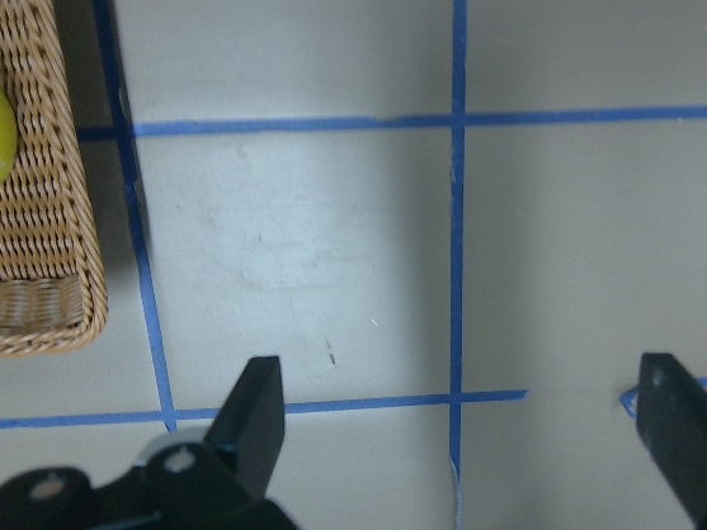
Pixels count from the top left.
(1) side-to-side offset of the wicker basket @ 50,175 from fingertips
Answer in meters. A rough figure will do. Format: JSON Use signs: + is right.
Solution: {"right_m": -0.26}
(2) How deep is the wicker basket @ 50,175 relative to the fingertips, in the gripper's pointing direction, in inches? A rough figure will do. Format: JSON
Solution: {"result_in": 9}
